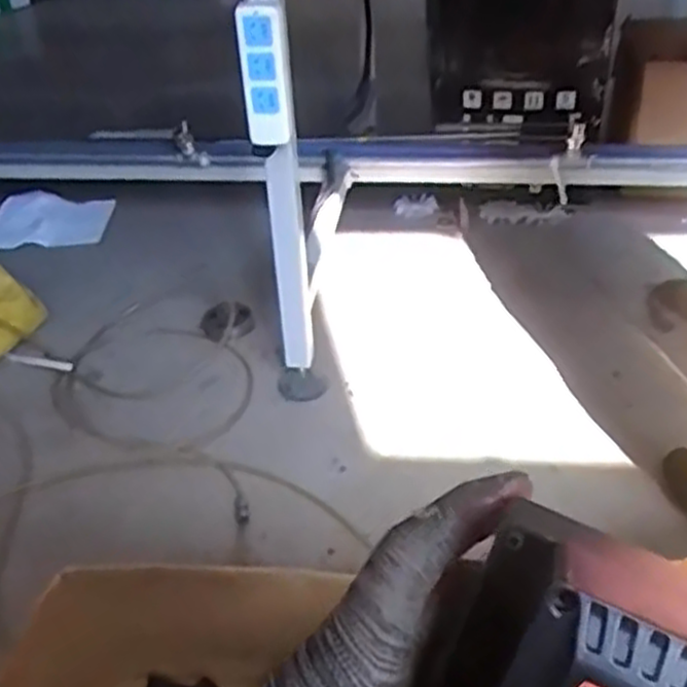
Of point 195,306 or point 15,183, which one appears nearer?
point 195,306

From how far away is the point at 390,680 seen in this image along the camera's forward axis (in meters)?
0.258

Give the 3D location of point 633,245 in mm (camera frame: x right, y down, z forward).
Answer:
(543, -184, 1519)

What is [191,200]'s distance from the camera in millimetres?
1585

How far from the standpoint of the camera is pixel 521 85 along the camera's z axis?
150.5 centimetres

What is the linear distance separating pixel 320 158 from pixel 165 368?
1.567 ft

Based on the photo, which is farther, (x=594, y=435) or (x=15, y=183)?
(x=15, y=183)

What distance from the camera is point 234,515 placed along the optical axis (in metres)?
1.103

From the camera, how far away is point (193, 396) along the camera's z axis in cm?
128.4

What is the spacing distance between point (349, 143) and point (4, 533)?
870 mm

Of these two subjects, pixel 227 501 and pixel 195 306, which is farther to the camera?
pixel 195 306

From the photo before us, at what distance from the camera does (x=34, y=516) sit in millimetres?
1146

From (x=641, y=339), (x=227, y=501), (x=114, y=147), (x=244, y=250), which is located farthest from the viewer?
(x=114, y=147)

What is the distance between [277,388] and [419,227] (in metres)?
0.556

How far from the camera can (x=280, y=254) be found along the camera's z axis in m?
1.110

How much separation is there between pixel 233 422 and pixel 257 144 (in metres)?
0.471

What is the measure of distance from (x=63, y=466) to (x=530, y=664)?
3.436 ft

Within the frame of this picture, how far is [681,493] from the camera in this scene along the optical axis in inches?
43.19

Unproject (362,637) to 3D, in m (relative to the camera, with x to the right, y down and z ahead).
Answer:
(0.006, 0.094, 0.261)

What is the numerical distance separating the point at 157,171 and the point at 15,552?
804 millimetres

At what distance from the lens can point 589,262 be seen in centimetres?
151.5

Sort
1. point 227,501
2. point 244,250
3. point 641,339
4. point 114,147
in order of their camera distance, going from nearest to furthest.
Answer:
1. point 227,501
2. point 641,339
3. point 244,250
4. point 114,147

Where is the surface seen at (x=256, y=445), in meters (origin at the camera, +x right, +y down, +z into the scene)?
(-0.135, 0.159, 1.256)
